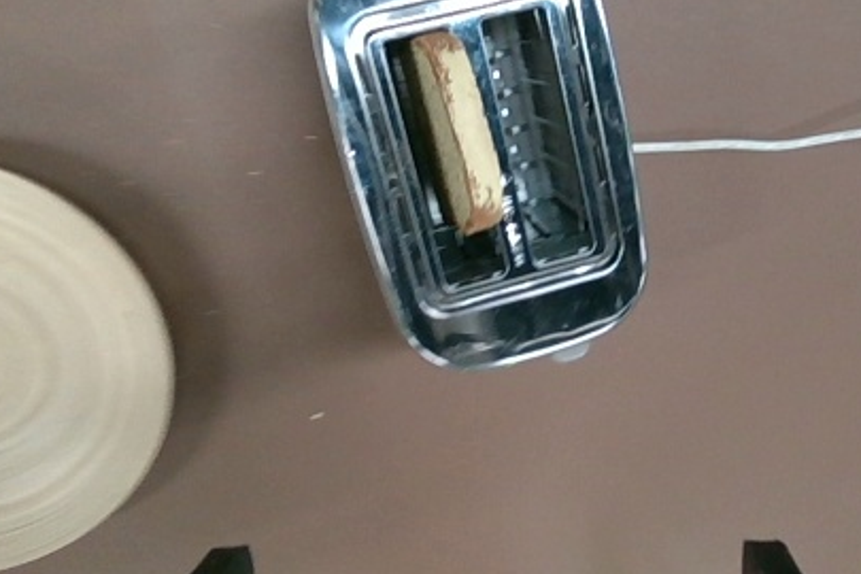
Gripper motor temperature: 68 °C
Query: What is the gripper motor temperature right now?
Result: The gripper motor temperature is 68 °C.
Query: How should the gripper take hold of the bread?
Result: Grip it gently by its flat sides and lift it straight up so it doesn't crumble.
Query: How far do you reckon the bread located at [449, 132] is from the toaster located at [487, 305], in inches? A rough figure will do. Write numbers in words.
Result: Four inches.
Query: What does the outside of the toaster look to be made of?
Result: It looks to be made of shiny, polished metal.
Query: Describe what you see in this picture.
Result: A shiny appliance with two slots, one of them holding a slice of bread, sits on a brown surface near a round, pale object at the left edge.
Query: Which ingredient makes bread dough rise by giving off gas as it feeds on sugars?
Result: Yeast
